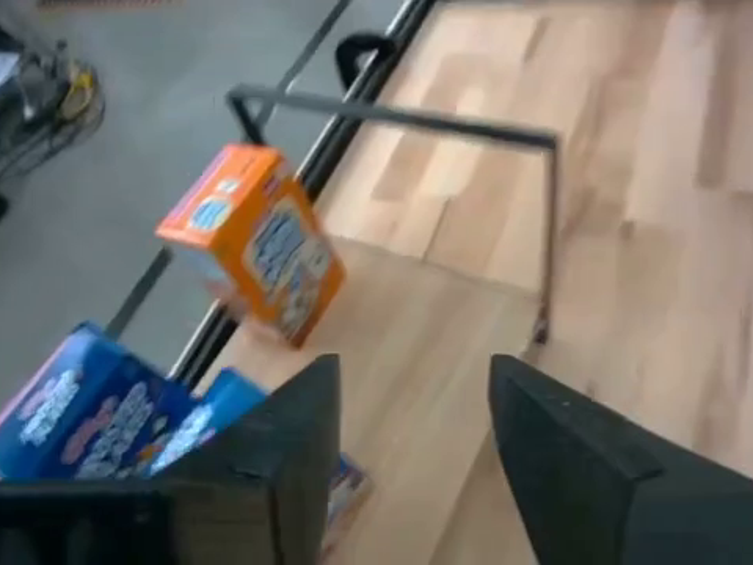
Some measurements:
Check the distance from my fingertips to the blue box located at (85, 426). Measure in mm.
187mm from the fingertips.
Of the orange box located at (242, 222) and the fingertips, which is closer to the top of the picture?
The orange box located at (242, 222) is nearer the top of the picture than the fingertips.
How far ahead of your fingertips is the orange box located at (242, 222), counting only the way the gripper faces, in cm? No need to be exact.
Roughly 17cm ahead of the tips.
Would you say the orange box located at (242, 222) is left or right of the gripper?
Looks like left.
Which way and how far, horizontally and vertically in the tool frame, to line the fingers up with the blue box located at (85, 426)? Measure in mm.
Shift 139mm left and 81mm down.
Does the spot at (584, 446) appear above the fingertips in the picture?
No.
